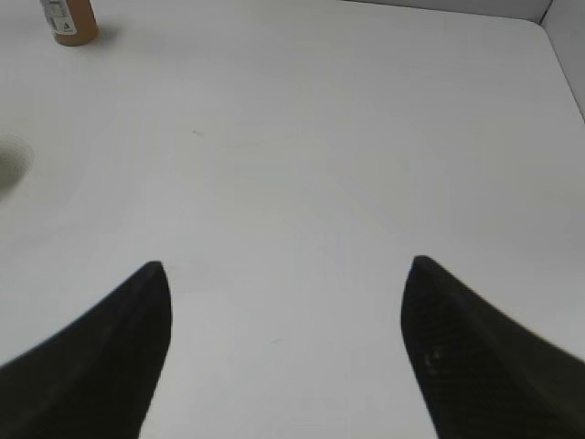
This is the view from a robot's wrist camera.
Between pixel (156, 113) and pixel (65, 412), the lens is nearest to pixel (65, 412).
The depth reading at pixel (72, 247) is three hundred fifty-nine millimetres.
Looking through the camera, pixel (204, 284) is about three hundred forty-three millimetres away.
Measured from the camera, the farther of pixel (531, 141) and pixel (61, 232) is pixel (531, 141).
